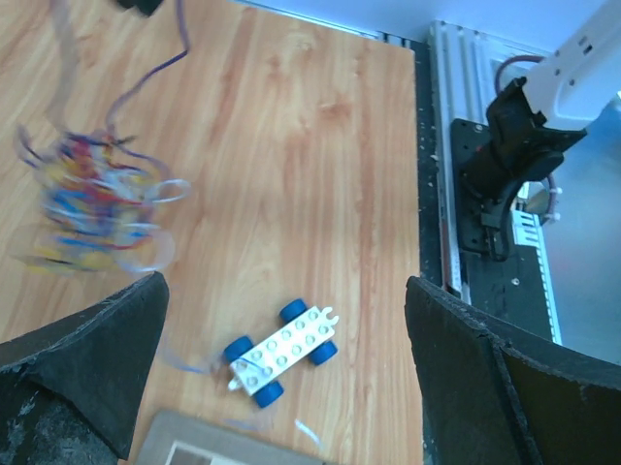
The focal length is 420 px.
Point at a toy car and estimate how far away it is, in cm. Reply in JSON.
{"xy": [258, 362], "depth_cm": 36.4}
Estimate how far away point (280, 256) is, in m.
0.444
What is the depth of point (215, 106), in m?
0.512
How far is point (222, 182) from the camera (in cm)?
46.8
